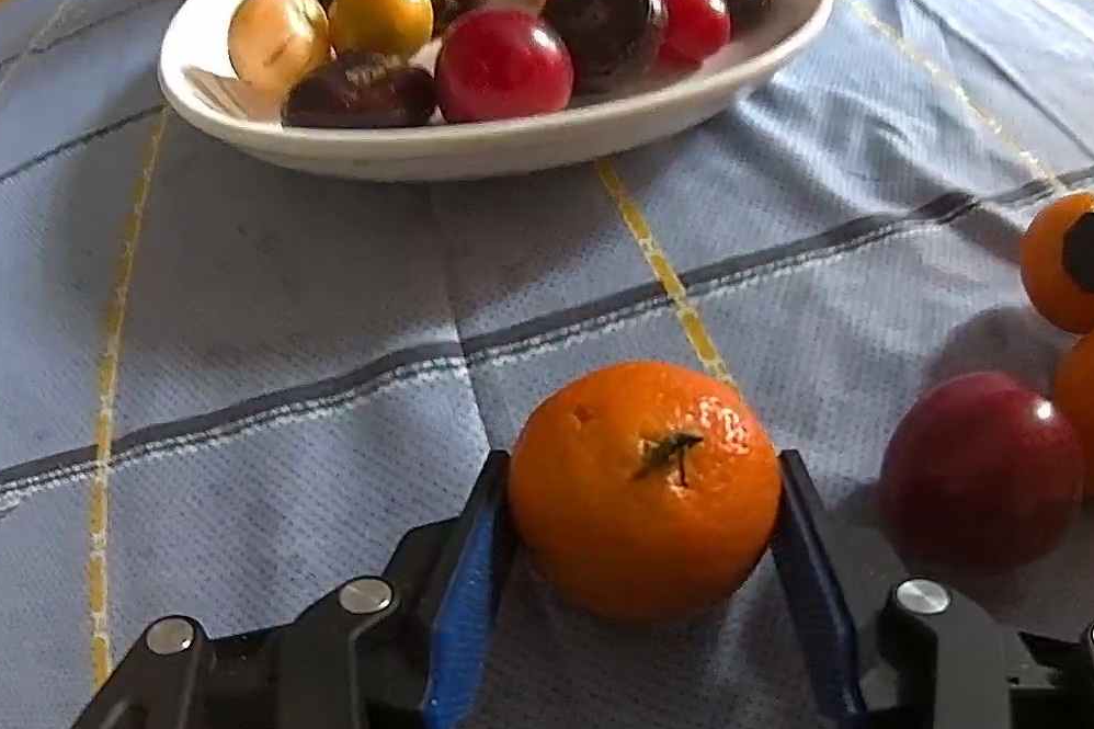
range to the mandarin at <641, 483> (centimetres): 9.3
the red apple at <982, 464> camera range (centimetres): 10.3
the mandarin at <641, 483> breadth (centimetres): 4.2
direct distance the red apple at <982, 464>–the mandarin at <641, 483> (centimetres): 6.0
